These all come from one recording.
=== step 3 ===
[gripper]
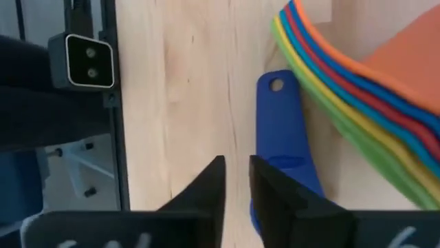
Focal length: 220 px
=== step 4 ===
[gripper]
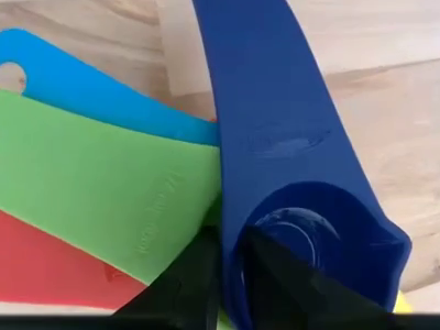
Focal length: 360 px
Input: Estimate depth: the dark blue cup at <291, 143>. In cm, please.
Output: 9.8 cm
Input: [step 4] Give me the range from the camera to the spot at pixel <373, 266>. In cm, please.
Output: 10.5 cm
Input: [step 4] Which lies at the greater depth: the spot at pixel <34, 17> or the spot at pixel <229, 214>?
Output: the spot at pixel <34, 17>
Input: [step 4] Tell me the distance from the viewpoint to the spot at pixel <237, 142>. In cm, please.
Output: 9.4 cm
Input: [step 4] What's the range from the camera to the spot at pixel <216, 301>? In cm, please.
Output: 8.3 cm
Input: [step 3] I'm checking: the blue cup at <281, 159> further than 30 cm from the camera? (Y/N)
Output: N
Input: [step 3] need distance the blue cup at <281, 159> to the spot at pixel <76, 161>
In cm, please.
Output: 168.0 cm
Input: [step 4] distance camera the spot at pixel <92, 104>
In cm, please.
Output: 9.7 cm
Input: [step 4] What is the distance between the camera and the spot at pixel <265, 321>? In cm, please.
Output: 8.2 cm
